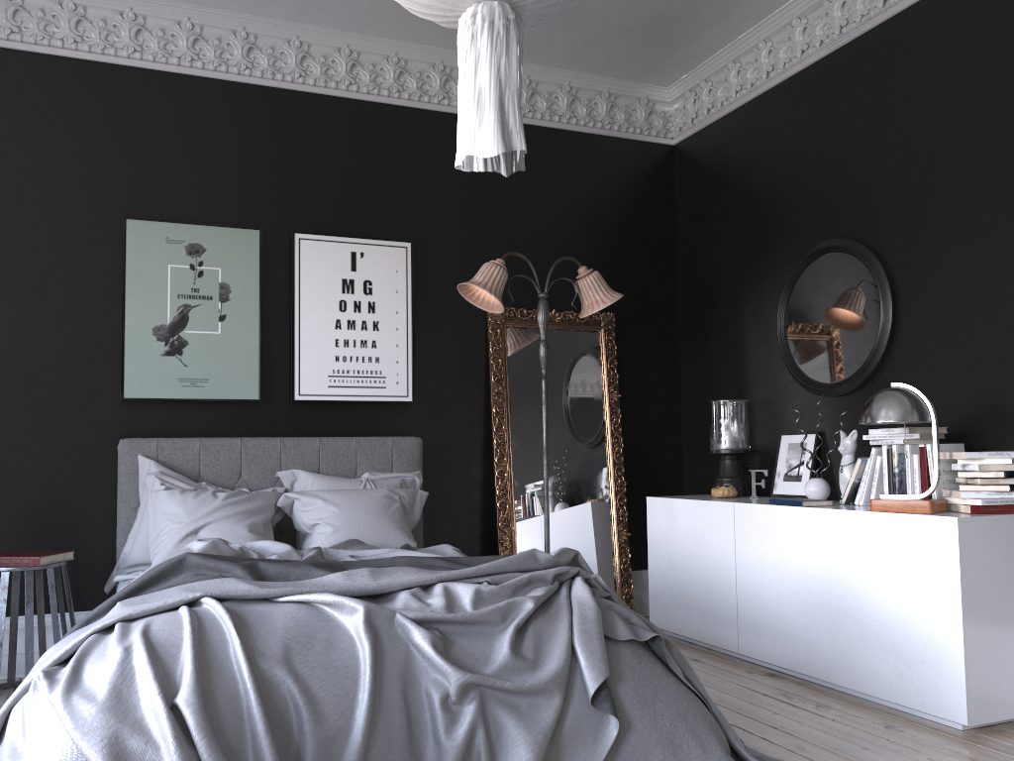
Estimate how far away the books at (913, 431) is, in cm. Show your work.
Opposite edges: (868, 431), (947, 429)
Real size ≈ 39.2 cm
Size in pixels = √((947 - 868)² + (431 - 429)²) = 79 px
Focal length ≈ 880 px
Depth = focal length · real size / size in pixels = 880 · 39.2 / 79 = 436.7 cm
